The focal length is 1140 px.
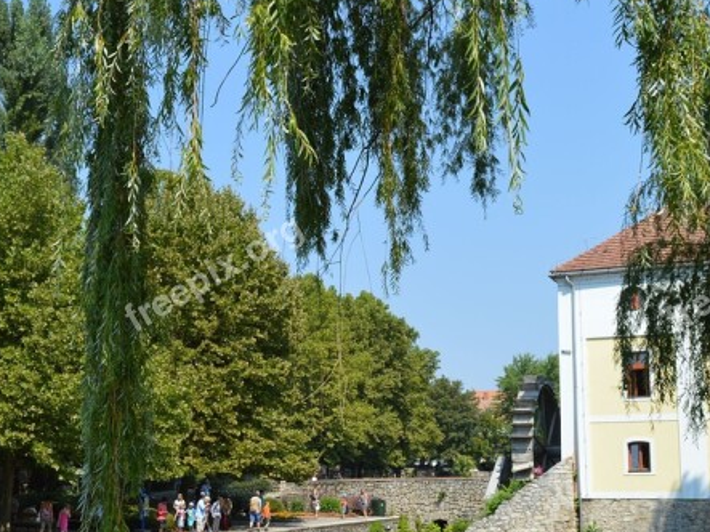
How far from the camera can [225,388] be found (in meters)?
38.8

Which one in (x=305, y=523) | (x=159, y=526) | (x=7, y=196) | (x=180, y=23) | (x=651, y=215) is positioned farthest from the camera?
(x=305, y=523)

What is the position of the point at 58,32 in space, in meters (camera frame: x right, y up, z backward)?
(-1.67, 1.32, -6.42)

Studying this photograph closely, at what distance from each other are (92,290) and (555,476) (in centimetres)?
3086

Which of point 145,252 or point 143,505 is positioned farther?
point 143,505

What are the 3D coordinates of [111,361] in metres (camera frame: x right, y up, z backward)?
(-1.36, -0.53, -6.28)

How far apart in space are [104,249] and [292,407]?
37122 mm

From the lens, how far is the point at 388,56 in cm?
686

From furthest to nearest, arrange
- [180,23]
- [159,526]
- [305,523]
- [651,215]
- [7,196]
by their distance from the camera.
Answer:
[305,523] > [159,526] > [7,196] > [651,215] > [180,23]

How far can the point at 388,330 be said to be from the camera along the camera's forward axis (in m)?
67.4

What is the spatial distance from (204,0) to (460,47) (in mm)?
1498

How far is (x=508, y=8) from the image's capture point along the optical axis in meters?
6.14

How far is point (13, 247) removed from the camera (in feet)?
106

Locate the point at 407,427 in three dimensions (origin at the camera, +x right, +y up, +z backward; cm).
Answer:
(318, -973, -6915)

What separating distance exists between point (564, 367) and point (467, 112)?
30.0m

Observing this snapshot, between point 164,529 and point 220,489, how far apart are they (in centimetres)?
704

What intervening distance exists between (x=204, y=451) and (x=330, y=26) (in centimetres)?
3286

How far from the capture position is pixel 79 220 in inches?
290

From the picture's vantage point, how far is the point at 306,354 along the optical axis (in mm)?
46530

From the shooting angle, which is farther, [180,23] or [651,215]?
[651,215]

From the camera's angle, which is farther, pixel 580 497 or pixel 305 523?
pixel 305 523

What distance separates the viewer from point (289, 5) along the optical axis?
19.3 feet

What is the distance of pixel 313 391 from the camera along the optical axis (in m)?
50.8
